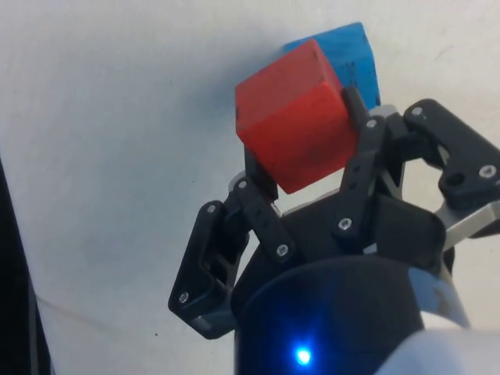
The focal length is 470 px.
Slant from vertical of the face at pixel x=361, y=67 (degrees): 85
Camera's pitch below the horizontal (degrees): 52
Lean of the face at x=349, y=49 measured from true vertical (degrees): 0
